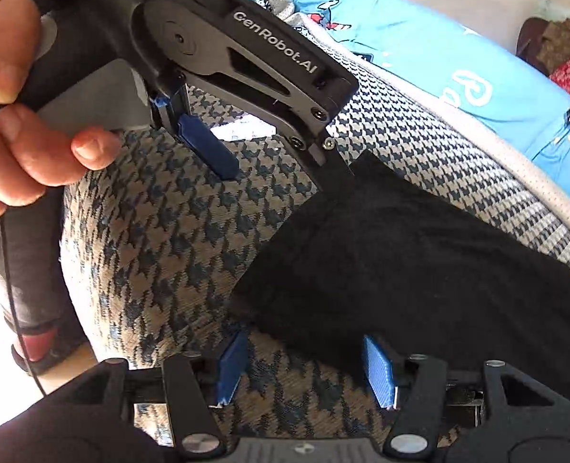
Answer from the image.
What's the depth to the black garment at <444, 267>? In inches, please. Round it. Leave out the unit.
9

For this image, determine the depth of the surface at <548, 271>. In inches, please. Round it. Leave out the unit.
9

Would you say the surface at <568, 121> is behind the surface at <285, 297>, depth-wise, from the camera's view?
yep

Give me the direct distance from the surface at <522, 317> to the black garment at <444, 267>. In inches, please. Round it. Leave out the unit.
3

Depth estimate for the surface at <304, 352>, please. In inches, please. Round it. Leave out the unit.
7

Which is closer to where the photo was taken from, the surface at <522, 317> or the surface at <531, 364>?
surface at <531, 364>

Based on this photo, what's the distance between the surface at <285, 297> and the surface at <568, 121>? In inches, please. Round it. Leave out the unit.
21

